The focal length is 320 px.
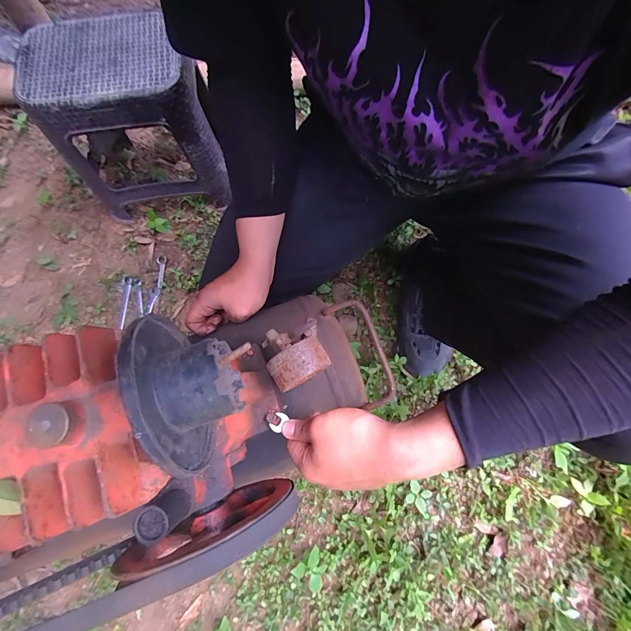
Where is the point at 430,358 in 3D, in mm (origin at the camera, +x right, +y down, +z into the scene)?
(231, 87, 631)

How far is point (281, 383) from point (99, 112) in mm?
584

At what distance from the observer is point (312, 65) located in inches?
10.60

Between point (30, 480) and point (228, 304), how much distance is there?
11.35 inches

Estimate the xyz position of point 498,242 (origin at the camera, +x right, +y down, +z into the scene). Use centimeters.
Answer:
(22.5, -8.9, 39.1)

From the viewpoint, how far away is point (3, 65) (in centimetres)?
79.3

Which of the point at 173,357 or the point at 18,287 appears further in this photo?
the point at 18,287

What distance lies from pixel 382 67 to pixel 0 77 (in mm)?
1047

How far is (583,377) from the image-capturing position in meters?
0.208

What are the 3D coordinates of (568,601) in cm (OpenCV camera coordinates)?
(42.9, 48.7, 52.0)

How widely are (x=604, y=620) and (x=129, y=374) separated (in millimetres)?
842

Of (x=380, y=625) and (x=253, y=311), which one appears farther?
(x=380, y=625)

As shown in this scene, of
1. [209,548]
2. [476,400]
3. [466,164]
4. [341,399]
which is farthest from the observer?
[341,399]

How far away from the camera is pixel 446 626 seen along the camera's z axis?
1.731 feet

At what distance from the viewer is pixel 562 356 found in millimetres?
220

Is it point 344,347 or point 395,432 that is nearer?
point 395,432

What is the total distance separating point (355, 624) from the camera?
1.753 ft

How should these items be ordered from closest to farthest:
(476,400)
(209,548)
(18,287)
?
(209,548) → (476,400) → (18,287)

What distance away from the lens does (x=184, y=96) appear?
21.81 inches

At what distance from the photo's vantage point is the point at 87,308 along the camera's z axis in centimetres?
72.5

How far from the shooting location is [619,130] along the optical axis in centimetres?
33.8

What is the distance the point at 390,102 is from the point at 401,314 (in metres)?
0.452

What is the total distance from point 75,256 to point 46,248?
0.287ft
